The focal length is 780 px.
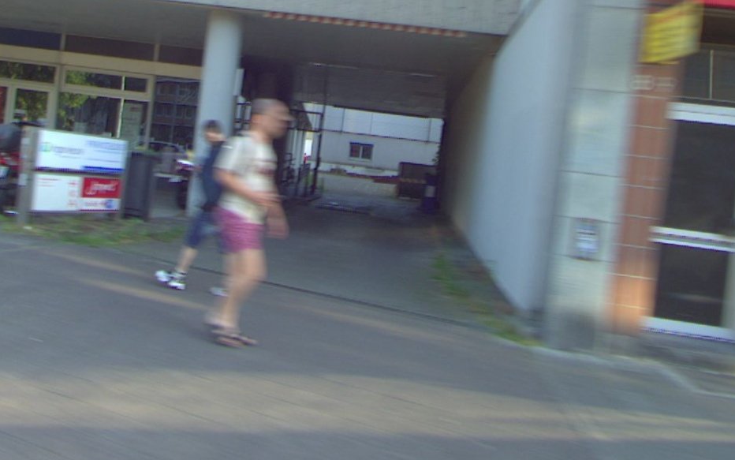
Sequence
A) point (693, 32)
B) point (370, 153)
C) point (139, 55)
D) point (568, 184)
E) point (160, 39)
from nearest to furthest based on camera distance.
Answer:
1. point (693, 32)
2. point (568, 184)
3. point (160, 39)
4. point (139, 55)
5. point (370, 153)

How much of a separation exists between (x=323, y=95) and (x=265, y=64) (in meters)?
7.47

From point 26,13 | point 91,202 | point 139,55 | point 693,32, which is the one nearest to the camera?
point 693,32

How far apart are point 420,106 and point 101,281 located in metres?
21.5

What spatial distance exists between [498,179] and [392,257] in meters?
2.37

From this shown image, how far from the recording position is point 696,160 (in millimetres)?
7822

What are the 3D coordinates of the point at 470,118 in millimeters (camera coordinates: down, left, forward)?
(-2409, -2238, 17741)

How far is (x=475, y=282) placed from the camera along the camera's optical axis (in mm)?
10053

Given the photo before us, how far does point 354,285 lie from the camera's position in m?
9.17

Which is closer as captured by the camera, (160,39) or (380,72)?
(160,39)

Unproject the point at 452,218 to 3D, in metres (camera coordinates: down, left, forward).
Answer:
(-0.29, -2.07, 20.23)

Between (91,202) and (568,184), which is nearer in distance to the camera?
(568,184)

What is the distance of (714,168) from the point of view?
25.7ft

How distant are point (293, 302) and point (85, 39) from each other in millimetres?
13202

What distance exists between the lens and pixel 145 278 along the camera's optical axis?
7813mm

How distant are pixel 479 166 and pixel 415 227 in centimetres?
476

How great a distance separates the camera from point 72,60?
18043mm

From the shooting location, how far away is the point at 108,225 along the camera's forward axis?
35.1 feet

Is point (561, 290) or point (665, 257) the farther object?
point (665, 257)

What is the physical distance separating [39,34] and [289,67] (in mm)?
6338

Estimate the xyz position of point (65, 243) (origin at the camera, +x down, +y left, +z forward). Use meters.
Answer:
(0.18, 3.70, 9.15)

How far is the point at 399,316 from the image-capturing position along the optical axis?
7604 mm

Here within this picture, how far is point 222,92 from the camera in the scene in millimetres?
12979
